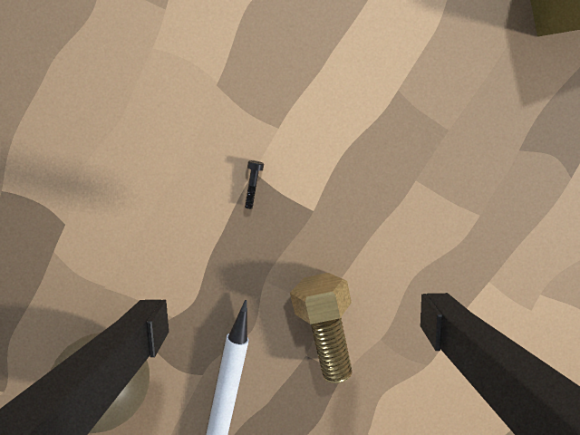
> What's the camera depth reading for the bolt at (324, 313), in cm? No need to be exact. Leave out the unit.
21
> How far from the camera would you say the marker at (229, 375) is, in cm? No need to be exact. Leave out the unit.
24
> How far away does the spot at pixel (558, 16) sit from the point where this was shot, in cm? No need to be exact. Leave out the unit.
18
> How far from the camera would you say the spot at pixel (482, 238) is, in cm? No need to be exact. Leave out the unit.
23
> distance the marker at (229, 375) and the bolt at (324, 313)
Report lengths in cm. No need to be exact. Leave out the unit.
7
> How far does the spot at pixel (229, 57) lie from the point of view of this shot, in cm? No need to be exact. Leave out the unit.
20
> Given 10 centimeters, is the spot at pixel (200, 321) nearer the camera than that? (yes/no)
No.
